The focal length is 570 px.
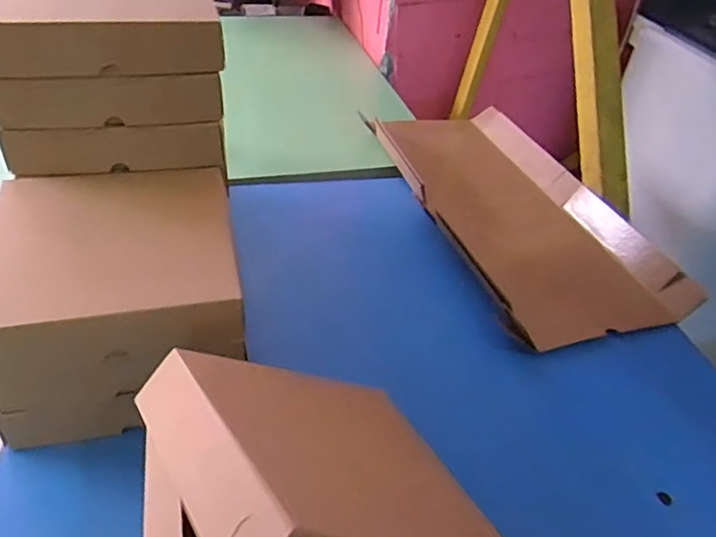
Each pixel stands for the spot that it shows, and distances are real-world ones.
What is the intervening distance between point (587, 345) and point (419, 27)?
859mm

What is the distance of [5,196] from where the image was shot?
1.913 feet

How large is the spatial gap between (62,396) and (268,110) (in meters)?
0.685

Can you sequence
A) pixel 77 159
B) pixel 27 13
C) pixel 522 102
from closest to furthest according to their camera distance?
pixel 27 13 < pixel 77 159 < pixel 522 102

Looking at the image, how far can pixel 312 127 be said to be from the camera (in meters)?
1.058

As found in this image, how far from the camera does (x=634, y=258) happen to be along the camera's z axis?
81.6 centimetres

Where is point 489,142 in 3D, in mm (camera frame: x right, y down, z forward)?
(255, -244, 1107)

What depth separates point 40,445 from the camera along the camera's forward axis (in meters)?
0.545

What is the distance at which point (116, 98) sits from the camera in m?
0.597

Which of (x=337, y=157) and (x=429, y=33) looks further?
(x=429, y=33)

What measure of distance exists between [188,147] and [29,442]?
340 mm

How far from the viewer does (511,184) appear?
3.224 feet

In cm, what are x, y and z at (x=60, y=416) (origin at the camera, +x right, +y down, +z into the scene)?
(-27.7, 13.8, 53.5)

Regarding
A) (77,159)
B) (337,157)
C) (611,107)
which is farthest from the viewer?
(337,157)

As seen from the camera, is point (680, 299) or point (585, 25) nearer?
point (680, 299)

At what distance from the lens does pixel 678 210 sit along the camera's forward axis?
1.161m

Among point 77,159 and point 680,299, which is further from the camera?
point 680,299

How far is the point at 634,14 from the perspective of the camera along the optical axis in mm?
1212

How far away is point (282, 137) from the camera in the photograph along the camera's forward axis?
1.058m

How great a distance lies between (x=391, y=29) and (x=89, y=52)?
84.6 centimetres

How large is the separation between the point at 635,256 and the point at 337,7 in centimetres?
121.9

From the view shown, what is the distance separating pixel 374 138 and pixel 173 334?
623mm

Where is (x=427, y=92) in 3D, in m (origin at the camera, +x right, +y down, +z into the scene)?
(0.168, -0.423, 1.371)
